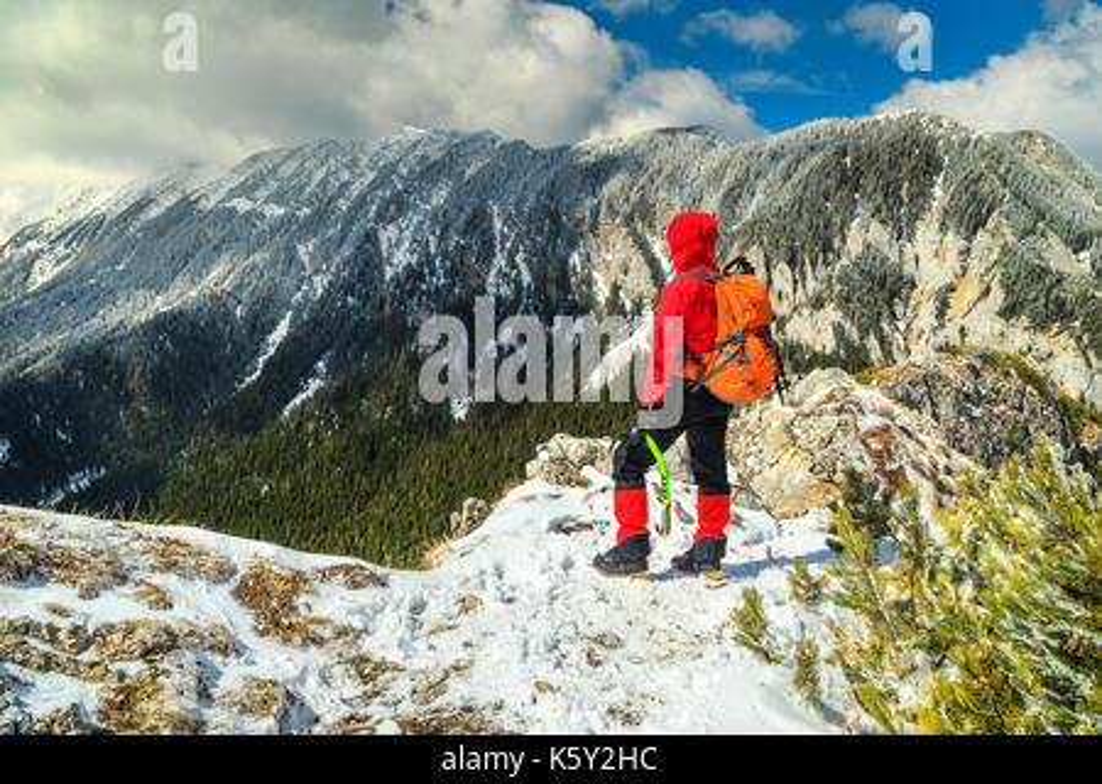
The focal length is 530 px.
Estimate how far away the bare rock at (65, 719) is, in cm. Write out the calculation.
Edge pixels: (32, 730), (98, 730)
Actual size ~ 39.1 cm
Size in pixels = 98 - 32 = 66 px
Distance from the camera = focal length * actual size / size in pixels = 530 * 39.1 / 66 = 314.0 cm
